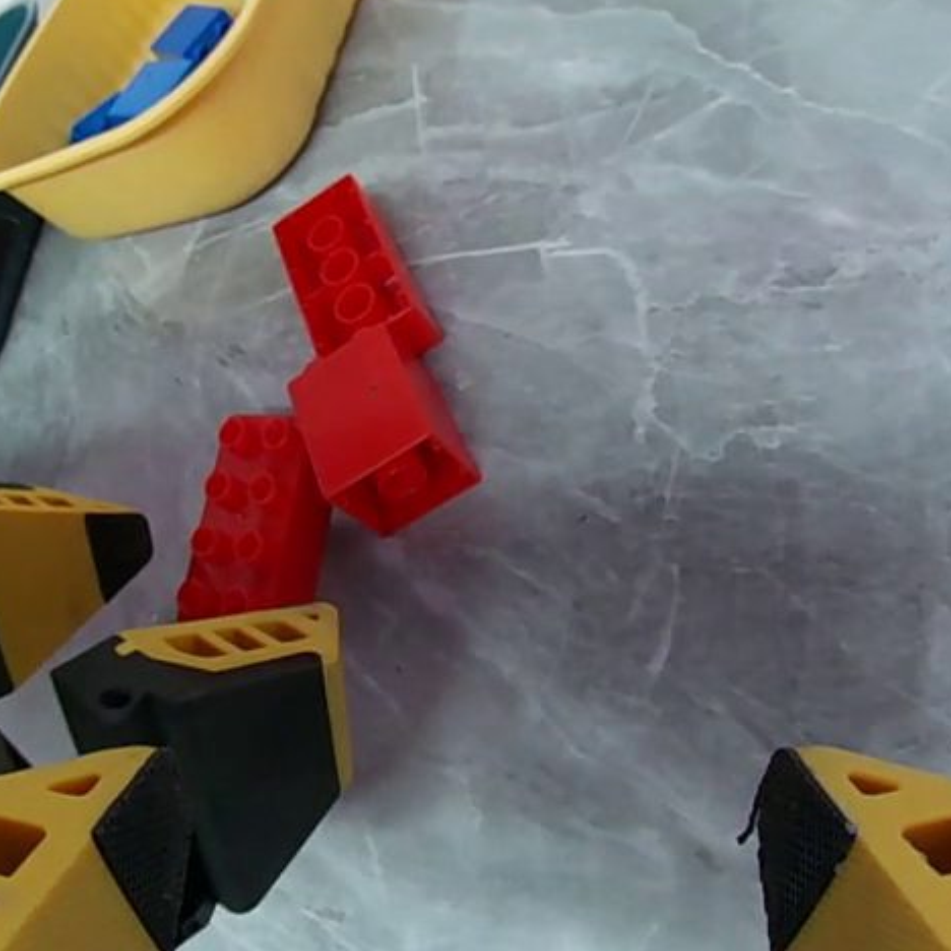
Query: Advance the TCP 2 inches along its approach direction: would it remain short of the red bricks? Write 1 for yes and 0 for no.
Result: 1
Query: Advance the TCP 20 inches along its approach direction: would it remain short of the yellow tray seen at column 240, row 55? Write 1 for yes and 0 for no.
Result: 0
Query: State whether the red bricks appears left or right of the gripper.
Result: left
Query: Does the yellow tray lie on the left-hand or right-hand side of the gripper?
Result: left
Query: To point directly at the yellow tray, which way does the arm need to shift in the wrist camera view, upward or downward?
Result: up
